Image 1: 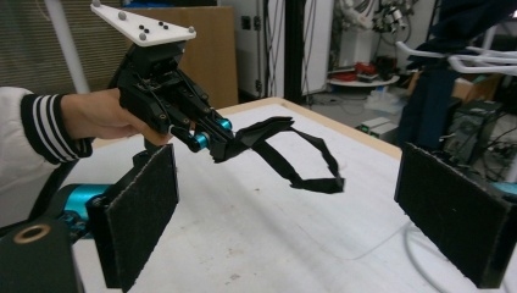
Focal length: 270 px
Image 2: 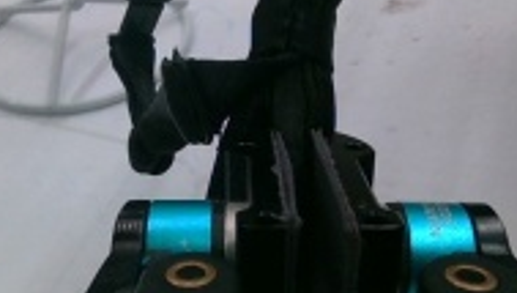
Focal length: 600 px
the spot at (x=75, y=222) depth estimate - 0.26 m
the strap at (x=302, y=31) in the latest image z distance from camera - 0.10 m
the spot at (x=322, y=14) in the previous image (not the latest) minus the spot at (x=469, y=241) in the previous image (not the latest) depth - 2.25 m
